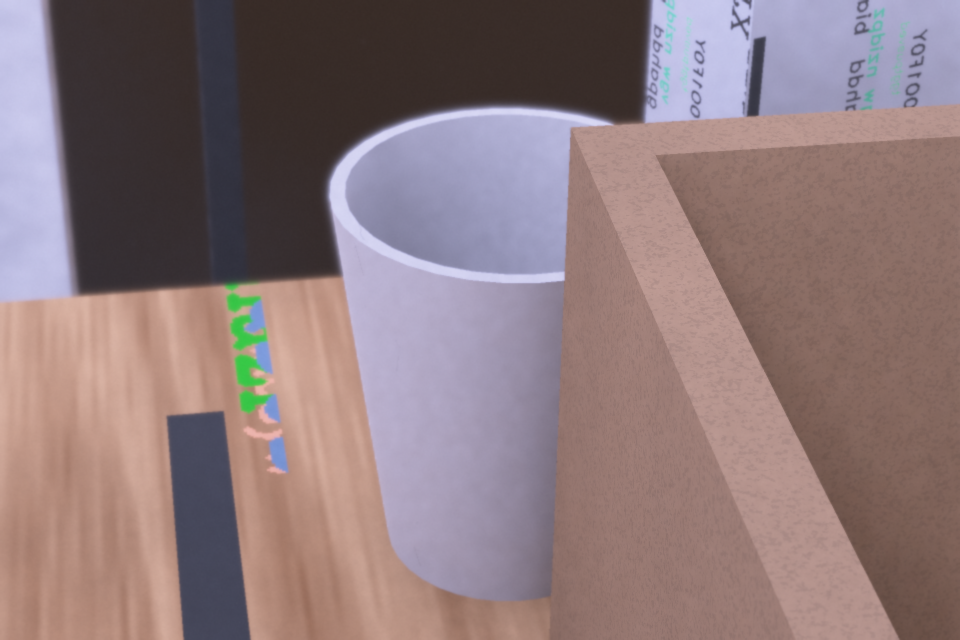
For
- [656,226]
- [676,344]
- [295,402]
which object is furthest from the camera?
[295,402]

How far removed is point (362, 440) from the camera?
46.3 cm

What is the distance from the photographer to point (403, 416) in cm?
39.5

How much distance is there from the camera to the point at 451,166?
423 millimetres

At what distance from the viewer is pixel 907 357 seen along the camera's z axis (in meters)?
0.350

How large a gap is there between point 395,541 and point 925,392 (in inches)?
4.80

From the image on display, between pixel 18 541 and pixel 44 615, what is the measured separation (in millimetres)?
25

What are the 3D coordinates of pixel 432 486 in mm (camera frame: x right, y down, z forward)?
(-9, 32, 402)

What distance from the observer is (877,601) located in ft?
0.756

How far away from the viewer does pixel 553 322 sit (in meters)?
0.371

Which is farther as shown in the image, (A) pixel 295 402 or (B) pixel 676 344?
(A) pixel 295 402

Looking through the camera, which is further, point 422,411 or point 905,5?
point 905,5

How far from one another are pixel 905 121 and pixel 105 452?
0.674 ft

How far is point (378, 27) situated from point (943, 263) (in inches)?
92.94

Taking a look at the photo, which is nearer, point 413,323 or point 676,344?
point 676,344

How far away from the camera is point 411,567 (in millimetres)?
423

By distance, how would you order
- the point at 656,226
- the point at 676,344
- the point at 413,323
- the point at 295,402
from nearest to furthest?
the point at 676,344 → the point at 656,226 → the point at 413,323 → the point at 295,402

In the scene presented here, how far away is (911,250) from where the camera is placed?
33.9cm

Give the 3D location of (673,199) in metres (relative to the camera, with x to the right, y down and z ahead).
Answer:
(0.029, -0.018, 0.309)

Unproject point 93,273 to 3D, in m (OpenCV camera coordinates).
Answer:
(-0.397, -0.048, 2.128)

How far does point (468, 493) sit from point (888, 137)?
116 mm

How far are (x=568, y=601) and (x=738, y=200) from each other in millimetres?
80

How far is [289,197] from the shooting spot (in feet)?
7.456
